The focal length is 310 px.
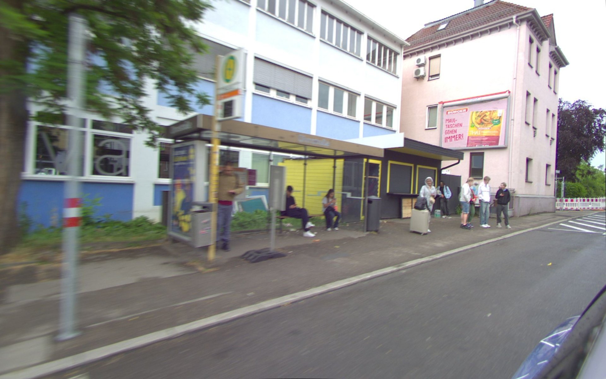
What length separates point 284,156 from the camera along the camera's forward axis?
14191 mm

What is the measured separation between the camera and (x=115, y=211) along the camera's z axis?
9.76 metres

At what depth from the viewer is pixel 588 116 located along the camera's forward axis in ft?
103

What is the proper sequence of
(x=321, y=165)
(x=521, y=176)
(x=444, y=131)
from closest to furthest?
(x=321, y=165), (x=521, y=176), (x=444, y=131)

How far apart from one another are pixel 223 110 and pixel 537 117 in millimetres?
21272

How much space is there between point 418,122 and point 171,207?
18884 millimetres

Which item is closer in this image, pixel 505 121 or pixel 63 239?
pixel 63 239

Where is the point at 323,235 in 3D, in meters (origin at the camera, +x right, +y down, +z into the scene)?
(0.65, 1.27, 8.31)

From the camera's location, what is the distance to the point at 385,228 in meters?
9.95

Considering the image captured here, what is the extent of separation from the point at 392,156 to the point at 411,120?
1077 cm

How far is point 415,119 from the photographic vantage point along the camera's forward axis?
21.6m

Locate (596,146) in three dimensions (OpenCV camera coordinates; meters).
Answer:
(28.36, -3.66, 29.88)

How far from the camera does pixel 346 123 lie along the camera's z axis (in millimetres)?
16669

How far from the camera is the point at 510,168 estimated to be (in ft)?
56.6

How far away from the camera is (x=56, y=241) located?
5.96 meters

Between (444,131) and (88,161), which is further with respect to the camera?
(444,131)

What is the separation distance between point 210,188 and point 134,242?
1903mm

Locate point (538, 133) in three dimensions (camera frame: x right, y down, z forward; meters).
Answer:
(14.41, -3.05, 18.82)

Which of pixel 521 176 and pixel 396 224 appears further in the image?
pixel 521 176

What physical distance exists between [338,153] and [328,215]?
6.20ft

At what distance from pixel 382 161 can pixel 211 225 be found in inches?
325

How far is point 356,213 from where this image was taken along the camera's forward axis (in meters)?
11.2

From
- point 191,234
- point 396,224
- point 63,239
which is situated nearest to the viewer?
point 191,234
